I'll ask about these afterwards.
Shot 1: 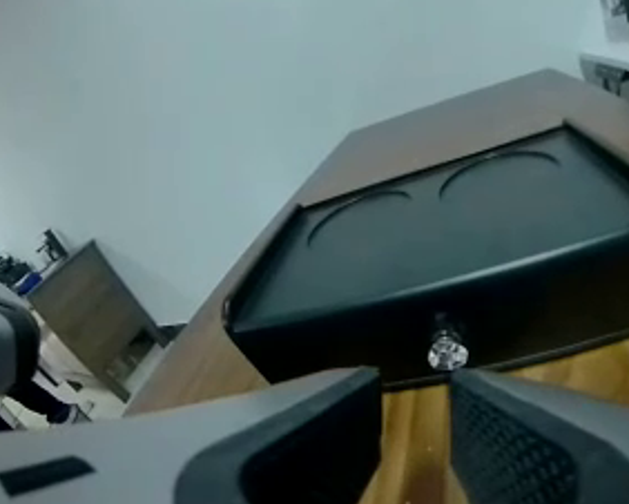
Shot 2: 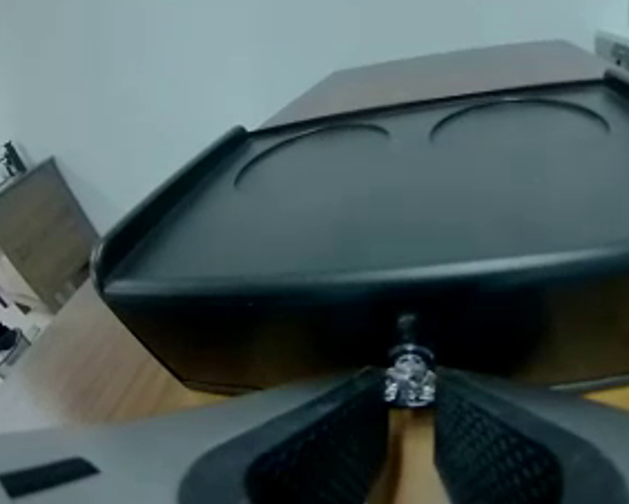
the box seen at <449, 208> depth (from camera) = 11.1 cm
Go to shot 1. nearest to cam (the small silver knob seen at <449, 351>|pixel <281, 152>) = The small silver knob seen at <449, 351>
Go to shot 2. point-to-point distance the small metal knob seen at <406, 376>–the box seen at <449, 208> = 5.9 cm
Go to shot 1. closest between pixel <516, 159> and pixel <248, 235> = Pixel <516, 159>
